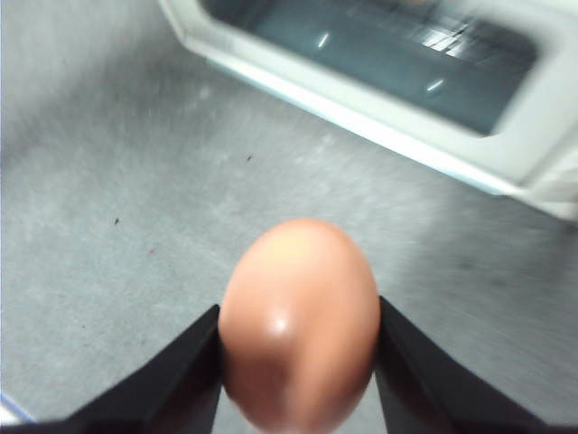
**What is the Euclidean distance between the spot at pixel x=293, y=94 and the spot at pixel x=433, y=285, in cm? Number only.**
18.1

**the depth at the spot at pixel x=532, y=355, in cm? Number only.**
27.1

**Range to the spot at pixel x=364, y=139, in cm? Number only.**
33.5

**Straight-line distance, the spot at pixel x=532, y=355 to the spot at pixel x=439, y=102, in cm? Number only.**
19.1

**Checking: how far is the spot at pixel x=293, y=94 from my camera right now, in cm? Number only.**
32.4

